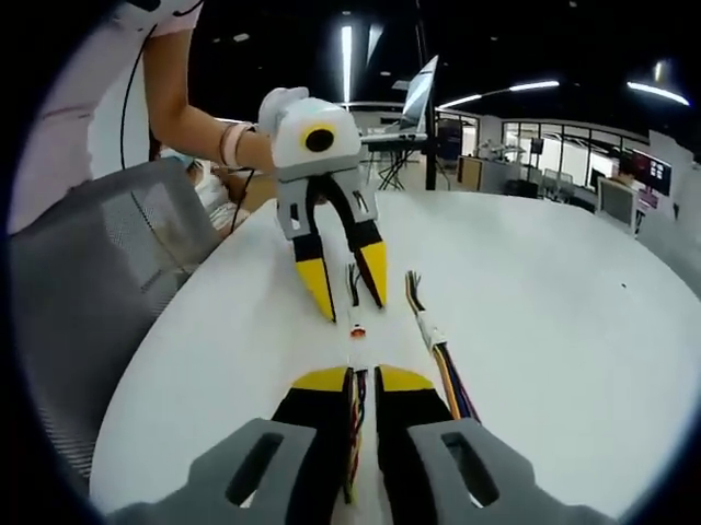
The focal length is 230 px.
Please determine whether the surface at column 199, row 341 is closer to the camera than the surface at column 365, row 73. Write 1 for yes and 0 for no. 1
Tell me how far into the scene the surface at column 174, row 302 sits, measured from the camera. 188 mm
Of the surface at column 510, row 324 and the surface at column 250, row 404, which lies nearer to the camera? The surface at column 250, row 404
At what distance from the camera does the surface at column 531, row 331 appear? 145 mm
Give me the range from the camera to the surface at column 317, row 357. 143 mm
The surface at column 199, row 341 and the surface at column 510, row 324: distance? 252 mm
